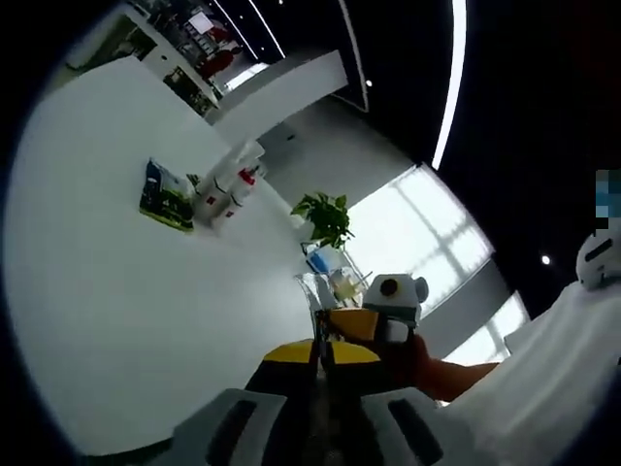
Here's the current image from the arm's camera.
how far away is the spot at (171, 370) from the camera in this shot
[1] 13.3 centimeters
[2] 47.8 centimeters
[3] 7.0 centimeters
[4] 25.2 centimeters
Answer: [1]
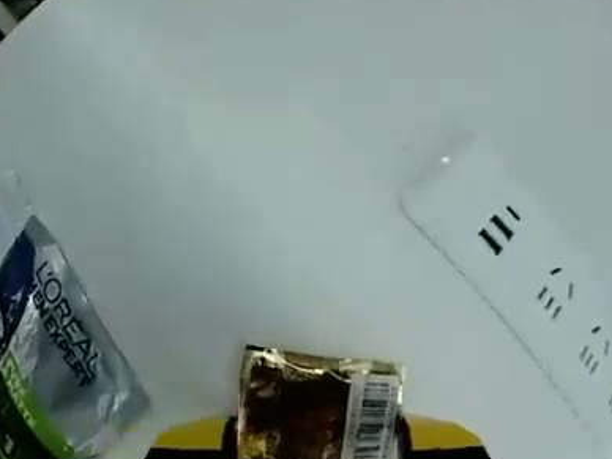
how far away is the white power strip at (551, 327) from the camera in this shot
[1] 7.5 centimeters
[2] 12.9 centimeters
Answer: [2]
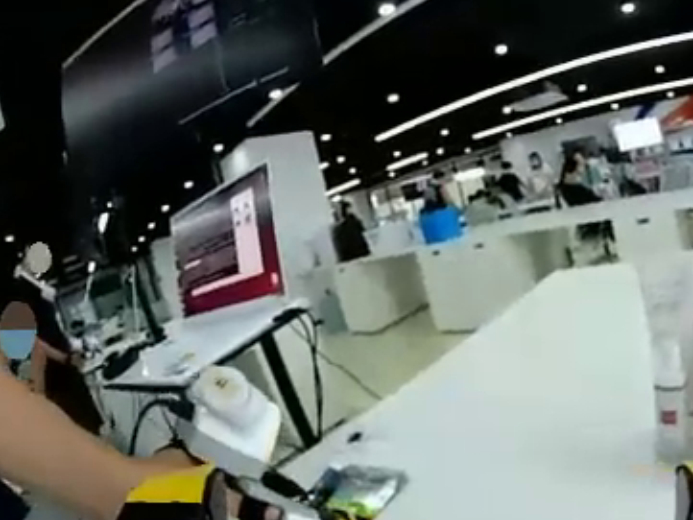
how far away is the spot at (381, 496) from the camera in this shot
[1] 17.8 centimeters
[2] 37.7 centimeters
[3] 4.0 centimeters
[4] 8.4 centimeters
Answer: [2]
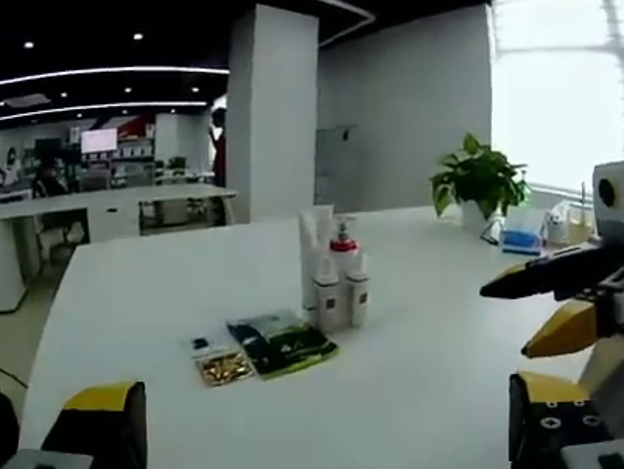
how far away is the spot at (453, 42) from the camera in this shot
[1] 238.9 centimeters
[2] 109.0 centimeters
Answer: [1]
